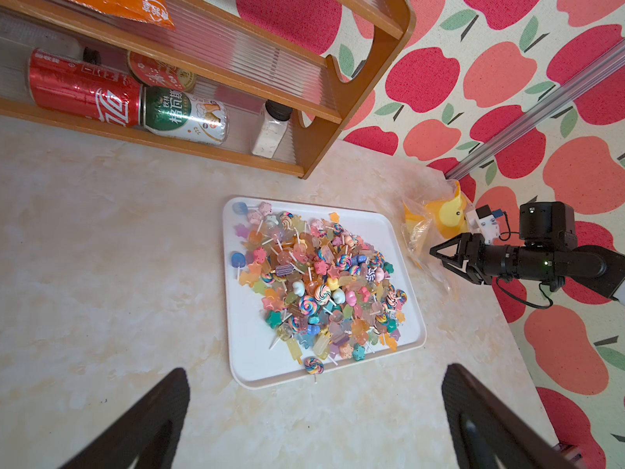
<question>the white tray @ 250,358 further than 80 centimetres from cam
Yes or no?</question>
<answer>No.</answer>
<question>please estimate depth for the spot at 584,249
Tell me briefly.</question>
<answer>38.5 centimetres from the camera.</answer>
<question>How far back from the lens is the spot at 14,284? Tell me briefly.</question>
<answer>Depth: 27.6 centimetres.</answer>
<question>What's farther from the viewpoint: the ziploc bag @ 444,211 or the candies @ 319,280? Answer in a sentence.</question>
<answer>It's the ziploc bag.</answer>
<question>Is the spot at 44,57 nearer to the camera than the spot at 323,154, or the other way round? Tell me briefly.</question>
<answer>The spot at 44,57.</answer>
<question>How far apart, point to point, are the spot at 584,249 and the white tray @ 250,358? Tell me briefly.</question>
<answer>Looks like 50.1 centimetres.</answer>
